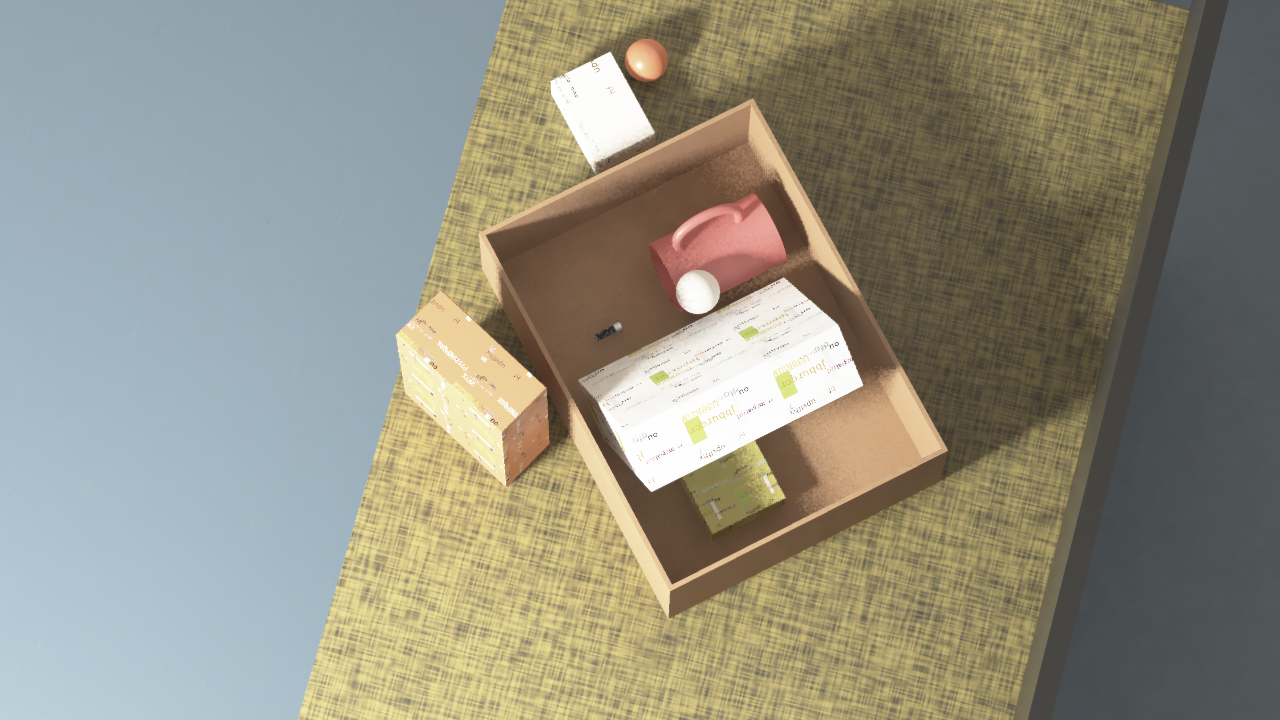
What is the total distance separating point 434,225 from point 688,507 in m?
0.992

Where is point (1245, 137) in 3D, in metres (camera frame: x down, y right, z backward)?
(-0.261, 0.710, -5.606)

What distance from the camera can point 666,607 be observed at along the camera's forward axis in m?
4.614

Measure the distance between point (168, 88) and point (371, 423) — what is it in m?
0.475

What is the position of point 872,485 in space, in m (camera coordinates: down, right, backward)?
(0.120, 0.222, -4.557)

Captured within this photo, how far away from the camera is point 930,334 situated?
4.723 meters

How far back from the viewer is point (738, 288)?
4.732 meters

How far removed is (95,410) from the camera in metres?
5.508

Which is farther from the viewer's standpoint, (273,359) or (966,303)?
(273,359)

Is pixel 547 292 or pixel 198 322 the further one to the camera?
pixel 198 322

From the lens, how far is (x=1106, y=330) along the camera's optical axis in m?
4.725

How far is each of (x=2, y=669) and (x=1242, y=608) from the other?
1.413 m

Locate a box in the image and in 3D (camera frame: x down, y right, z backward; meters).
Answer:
(603, 113), at (-0.245, -0.036, -4.742)

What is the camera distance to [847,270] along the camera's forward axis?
4.615m

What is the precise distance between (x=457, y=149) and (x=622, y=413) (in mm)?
1109

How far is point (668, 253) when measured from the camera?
15.304 feet

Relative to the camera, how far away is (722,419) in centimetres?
453.1
